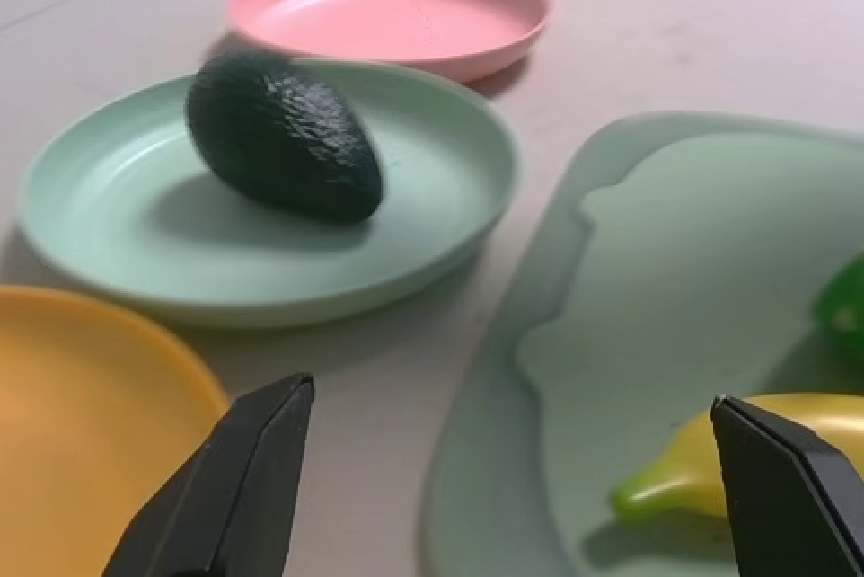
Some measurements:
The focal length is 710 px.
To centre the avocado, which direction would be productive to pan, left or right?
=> Left.
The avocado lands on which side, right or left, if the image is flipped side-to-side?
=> Right.
